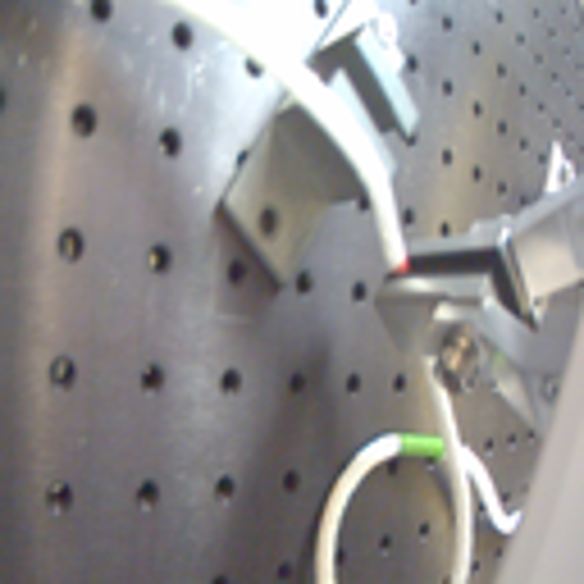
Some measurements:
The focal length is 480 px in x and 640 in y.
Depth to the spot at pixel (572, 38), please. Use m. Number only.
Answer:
0.311
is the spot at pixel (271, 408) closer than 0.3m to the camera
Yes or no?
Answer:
Yes.
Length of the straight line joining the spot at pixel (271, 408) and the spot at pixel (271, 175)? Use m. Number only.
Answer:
0.055
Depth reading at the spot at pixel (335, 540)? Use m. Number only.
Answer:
0.169
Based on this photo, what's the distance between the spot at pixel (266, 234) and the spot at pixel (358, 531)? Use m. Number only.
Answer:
0.092
